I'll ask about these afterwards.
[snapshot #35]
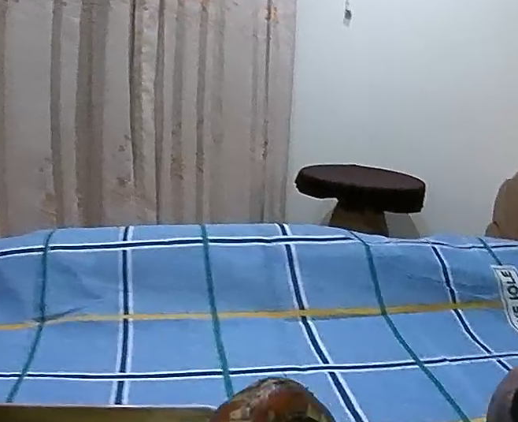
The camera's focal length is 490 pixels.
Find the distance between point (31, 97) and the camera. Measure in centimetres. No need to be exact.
117 cm
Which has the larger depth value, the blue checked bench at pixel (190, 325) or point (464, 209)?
Point (464, 209)
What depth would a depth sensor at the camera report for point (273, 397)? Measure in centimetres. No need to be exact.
11 cm
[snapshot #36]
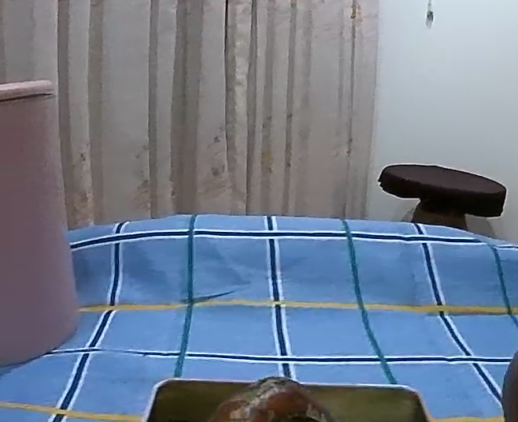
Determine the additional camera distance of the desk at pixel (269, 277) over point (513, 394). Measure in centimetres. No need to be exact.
34 cm
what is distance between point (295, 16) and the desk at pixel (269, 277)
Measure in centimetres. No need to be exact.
167 cm
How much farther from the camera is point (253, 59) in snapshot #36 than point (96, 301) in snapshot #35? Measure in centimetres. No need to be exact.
124 cm
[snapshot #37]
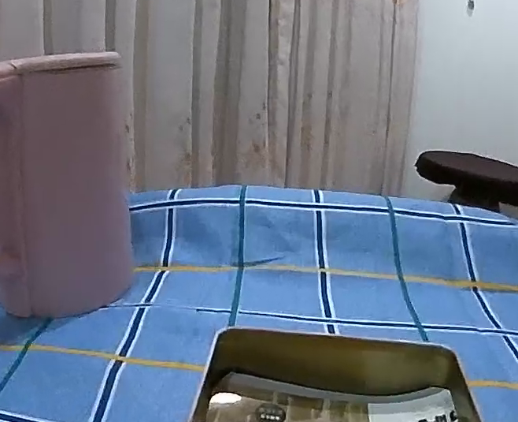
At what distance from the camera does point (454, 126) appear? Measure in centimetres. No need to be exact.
258 cm
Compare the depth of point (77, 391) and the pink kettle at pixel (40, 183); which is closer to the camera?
Point (77, 391)
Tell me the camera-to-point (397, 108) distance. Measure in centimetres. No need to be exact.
249 cm
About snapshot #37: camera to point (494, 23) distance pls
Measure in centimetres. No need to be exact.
232 cm
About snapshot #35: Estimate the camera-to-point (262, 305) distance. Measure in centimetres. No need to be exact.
43 cm
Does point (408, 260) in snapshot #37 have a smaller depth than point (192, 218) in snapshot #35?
Yes
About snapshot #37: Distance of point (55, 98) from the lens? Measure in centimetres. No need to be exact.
34 cm
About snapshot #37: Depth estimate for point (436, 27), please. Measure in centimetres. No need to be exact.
249 cm
